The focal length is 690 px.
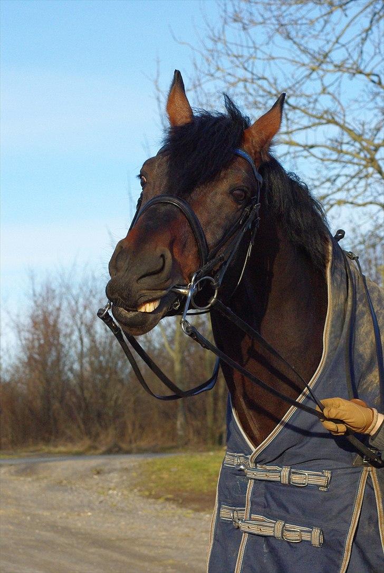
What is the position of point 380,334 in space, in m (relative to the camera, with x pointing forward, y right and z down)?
(2.68, 0.73, 0.19)

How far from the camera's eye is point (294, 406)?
248 cm

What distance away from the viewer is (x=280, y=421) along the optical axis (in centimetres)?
253

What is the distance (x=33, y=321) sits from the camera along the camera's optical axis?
826 inches

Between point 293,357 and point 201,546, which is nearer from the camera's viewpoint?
point 293,357

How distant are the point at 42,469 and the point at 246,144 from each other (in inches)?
445

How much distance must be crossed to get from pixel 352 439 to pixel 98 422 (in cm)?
1862

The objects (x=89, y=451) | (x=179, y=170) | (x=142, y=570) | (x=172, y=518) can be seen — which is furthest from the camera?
(x=89, y=451)

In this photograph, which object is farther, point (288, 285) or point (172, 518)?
point (172, 518)

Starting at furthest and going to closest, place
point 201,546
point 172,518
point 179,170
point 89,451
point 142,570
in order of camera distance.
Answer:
point 89,451
point 172,518
point 201,546
point 142,570
point 179,170

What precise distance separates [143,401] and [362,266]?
27.3ft

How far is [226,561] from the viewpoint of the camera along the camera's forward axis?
8.62ft

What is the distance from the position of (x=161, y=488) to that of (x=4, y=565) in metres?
5.52

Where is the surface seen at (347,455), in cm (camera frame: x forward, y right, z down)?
(248, 56, 61)

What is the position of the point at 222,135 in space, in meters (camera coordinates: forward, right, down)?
(2.54, 0.11, -0.56)

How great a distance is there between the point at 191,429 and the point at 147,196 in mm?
20555

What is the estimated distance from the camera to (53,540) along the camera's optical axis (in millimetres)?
6578

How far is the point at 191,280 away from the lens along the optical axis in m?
2.28

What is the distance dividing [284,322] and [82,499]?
310 inches

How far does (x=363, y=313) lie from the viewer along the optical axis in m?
2.67

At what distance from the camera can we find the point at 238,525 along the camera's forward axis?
8.56ft

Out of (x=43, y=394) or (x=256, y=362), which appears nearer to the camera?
(x=256, y=362)

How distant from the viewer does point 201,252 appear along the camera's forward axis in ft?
7.60
